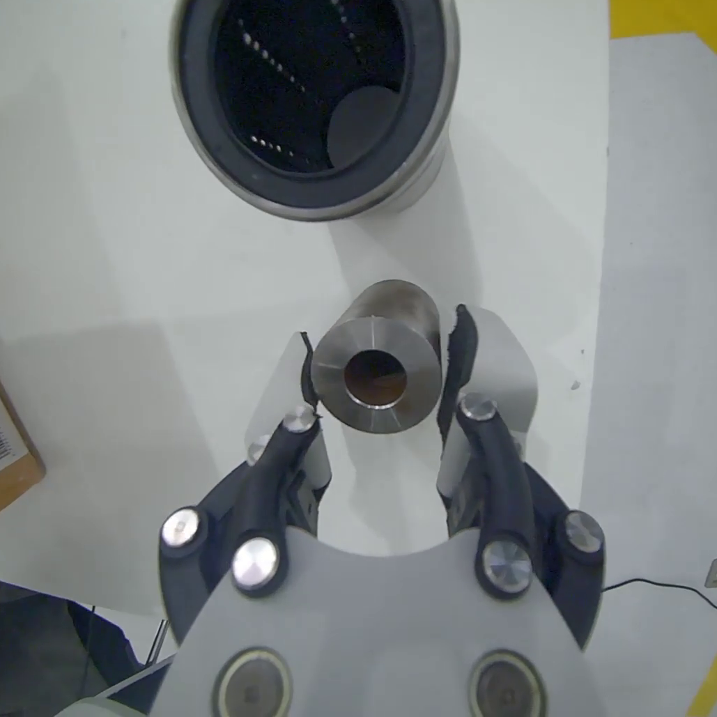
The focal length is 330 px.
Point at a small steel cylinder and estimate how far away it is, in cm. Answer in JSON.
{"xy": [376, 378], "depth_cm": 9.6}
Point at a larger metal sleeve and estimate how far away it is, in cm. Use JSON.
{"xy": [315, 93], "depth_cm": 9.5}
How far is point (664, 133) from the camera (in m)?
0.571
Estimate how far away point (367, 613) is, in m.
0.053
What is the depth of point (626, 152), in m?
0.595
